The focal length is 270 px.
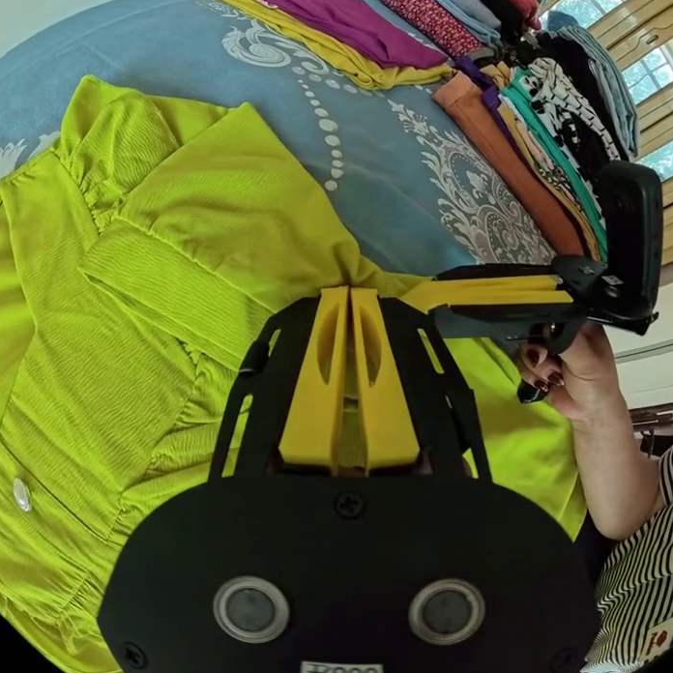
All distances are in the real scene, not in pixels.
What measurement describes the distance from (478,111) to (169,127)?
1.415 feet

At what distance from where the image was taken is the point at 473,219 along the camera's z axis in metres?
0.30

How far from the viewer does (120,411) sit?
0.424 ft

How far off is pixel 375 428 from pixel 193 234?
0.14m

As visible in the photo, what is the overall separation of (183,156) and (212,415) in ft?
0.59

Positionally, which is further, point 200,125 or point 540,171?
point 540,171

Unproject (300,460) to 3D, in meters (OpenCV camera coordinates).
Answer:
(-0.009, 0.032, 0.066)

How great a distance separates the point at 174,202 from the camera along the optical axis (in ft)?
0.46

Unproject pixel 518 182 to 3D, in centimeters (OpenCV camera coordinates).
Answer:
(30.9, -25.1, 34.5)

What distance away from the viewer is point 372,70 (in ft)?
0.83

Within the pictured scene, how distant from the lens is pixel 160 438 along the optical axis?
13.7 centimetres

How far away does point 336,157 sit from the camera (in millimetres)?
227

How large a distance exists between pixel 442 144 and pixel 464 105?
9.9 cm

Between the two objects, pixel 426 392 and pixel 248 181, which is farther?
pixel 248 181

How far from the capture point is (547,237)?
39.2cm

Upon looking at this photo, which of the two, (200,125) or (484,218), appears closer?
(200,125)

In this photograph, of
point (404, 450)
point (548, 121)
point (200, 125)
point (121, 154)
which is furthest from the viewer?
point (548, 121)

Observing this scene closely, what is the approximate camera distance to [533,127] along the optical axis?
0.27 meters

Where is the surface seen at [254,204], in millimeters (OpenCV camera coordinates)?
(-55, -85, 160)

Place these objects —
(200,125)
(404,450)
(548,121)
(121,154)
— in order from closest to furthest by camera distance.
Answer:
(404,450)
(121,154)
(200,125)
(548,121)

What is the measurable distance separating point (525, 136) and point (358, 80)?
274 millimetres

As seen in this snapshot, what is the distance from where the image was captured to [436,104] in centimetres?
33.4

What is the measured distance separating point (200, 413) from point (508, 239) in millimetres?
421
